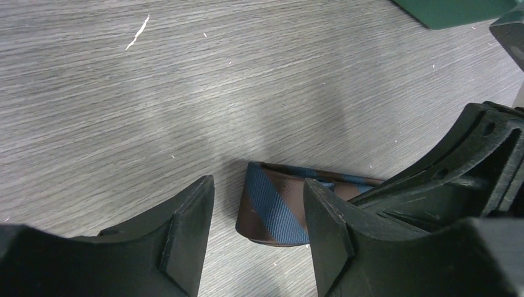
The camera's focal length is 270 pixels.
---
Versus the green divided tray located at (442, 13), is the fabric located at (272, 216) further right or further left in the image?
left

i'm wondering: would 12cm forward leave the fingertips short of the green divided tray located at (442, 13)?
yep

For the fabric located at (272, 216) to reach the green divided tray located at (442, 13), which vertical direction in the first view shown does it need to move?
up

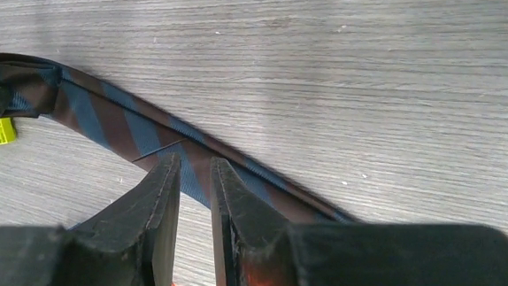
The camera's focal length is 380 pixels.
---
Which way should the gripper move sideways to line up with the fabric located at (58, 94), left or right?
left

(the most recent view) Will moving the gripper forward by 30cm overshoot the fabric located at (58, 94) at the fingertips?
yep

